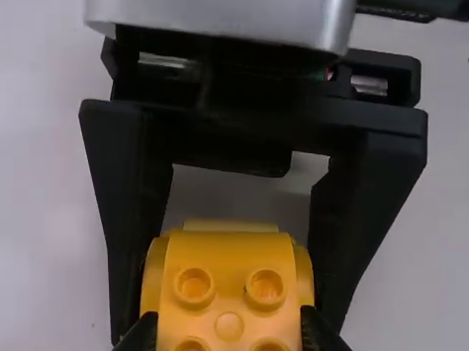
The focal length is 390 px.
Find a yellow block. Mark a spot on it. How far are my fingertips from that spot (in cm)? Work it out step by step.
Where the fingertips would meet: pixel (229, 331), depth ≈ 9.5 cm
Yellow block: pixel (229, 291), depth ≈ 8.8 cm
Forward = object depth - fingertip depth = 8.8 - 9.5 = -0.7 cm
Right of the fingertips ≈ 0.0 cm
Down from the fingertips ≈ -1.2 cm
Distance = √(forward² + right² + down²) = √((-0.7)² + 0.0² + (-1.2)²) = 1.4 cm
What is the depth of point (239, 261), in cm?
9.3
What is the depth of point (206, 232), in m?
0.101
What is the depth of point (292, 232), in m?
0.170
